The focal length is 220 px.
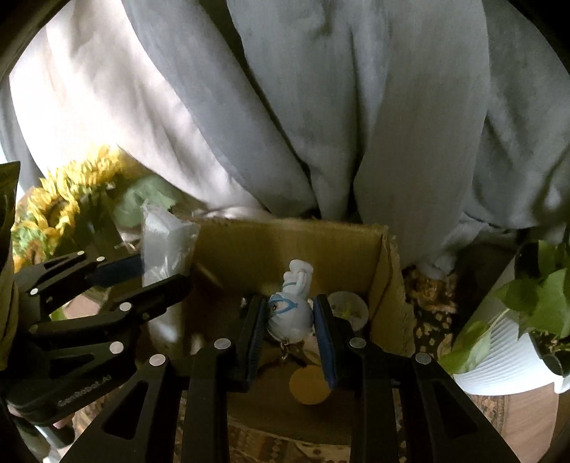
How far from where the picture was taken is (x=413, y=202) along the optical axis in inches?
5.92

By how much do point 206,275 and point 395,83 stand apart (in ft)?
0.92

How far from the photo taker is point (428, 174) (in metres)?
0.13

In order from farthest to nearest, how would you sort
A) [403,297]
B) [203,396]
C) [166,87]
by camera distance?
1. [166,87]
2. [403,297]
3. [203,396]

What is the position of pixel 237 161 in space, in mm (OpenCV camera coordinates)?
(-49, -80, 195)

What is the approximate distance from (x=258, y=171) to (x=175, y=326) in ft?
0.50

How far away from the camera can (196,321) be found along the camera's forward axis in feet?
0.88

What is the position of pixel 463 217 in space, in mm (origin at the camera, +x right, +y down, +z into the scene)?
(239, -38, 228)

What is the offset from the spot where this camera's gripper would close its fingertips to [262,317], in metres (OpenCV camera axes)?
(-0.014, -0.001, -0.026)

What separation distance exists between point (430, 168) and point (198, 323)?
1.010ft

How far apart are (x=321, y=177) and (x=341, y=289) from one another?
11.5 cm

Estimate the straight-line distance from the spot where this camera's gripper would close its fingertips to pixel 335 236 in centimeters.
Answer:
6.9

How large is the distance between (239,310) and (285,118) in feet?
0.74

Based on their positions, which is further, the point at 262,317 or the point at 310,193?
the point at 310,193

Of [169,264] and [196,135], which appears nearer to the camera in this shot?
[169,264]

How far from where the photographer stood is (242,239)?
0.650ft

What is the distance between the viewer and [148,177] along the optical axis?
23.7cm

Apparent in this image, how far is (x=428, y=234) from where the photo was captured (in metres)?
0.17

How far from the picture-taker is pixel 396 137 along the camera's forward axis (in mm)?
115

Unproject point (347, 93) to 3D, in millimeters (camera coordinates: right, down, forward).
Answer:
(46, -119, 137)

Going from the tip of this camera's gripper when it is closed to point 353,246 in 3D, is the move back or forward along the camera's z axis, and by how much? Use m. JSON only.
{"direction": "forward", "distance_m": 0.043}

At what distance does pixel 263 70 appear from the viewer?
4.88 inches

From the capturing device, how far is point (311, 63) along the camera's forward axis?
0.12m

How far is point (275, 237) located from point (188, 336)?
19.1 centimetres

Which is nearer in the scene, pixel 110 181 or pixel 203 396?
pixel 203 396

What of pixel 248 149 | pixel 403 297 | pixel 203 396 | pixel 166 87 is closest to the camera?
pixel 203 396

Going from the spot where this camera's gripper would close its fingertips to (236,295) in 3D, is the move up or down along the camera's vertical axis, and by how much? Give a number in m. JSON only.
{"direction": "down", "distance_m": 0.032}
